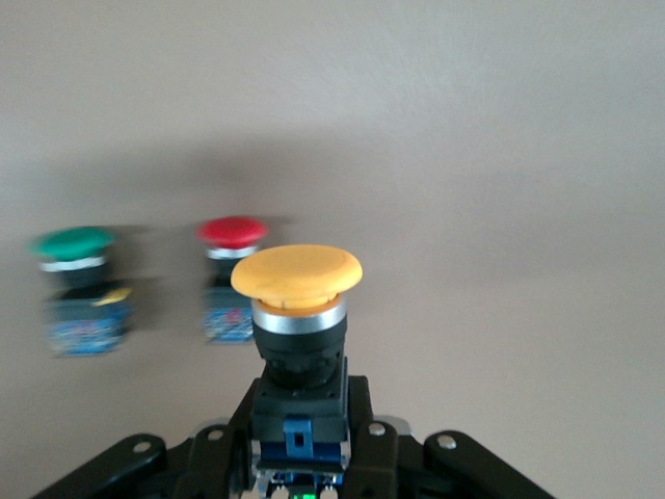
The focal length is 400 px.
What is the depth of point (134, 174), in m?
0.259
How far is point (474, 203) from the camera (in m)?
0.281
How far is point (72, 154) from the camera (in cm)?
25.3
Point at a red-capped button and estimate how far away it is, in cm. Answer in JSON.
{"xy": [234, 233], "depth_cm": 25.2}
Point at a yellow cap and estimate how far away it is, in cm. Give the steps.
Pixel: (296, 276)
Edge pixels: (231, 281), (362, 272)
Apparent span = sqrt((362 - 231)**2 + (281 - 272)**2) = 131 px
Real span ~ 4.0 cm
Depth = focal length * real span / apparent span = 400 * 4.0 / 131 = 12.2 cm
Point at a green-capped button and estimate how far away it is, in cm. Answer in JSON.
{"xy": [77, 243], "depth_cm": 24.7}
